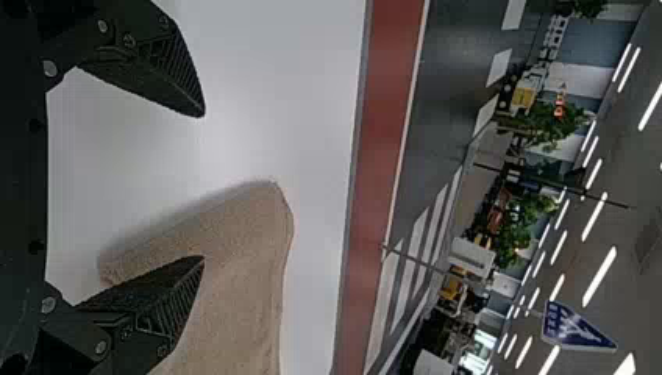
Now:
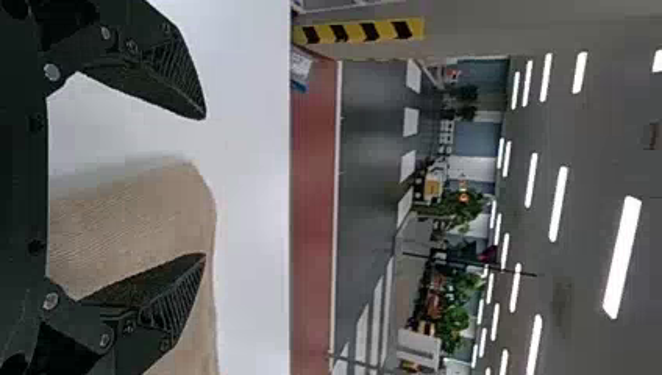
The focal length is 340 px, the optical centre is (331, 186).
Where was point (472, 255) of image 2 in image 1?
[554, 174]
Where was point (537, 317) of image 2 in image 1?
[612, 250]
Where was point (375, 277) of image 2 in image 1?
[440, 184]
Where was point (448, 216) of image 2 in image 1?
[534, 131]
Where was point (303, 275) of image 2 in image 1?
[367, 168]
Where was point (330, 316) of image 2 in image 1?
[388, 212]
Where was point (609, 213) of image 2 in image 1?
out of view
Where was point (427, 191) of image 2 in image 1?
[514, 100]
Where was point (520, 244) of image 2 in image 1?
[614, 171]
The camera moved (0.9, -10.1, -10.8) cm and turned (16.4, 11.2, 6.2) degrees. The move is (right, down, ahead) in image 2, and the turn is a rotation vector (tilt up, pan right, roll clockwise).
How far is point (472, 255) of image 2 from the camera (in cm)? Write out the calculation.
In image 1: (554, 174)
Lens distortion: small
Without the rotation = (554, 174) rotated by (-16.4, -11.2, -6.2) degrees = (475, 250)
Disparity in y = 250 - 255 = -5 px, too small to triangulate
Estimated depth ≈ 649.5 cm
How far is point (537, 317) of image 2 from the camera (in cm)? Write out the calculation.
In image 1: (612, 250)
Lens distortion: small
Without the rotation = (612, 250) rotated by (-16.4, -11.2, -6.2) degrees = (541, 316)
Disparity in x = 541 - 537 = 4 px, too small to triangulate
Estimated depth ≈ 611.6 cm
